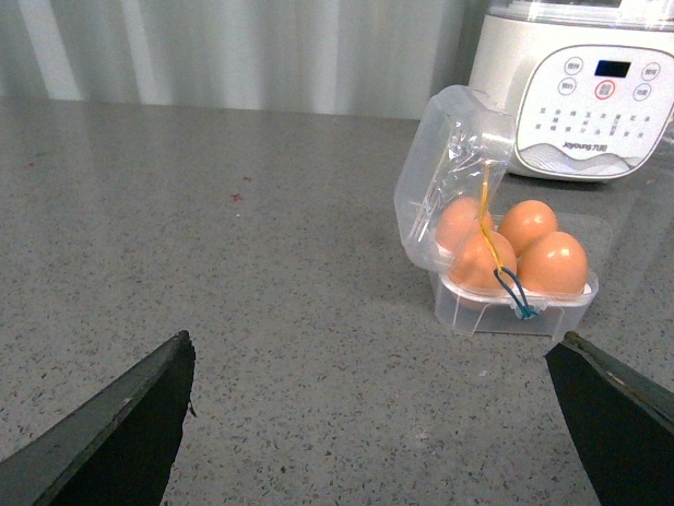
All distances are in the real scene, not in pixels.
I'd like to know the distance between pixel column 359, row 42 and pixel column 638, row 475.
Answer: 71.8 cm.
Estimate the distance between the camera and pixel column 574, row 79.
Answer: 43.5 cm.
Tell me the distance between the camera and pixel column 261, row 138.
Answer: 61.9 cm.
I'd like to know how much farther pixel column 359, row 42 is than pixel column 113, row 172 from where the camera is.
Answer: 20.9 cm.
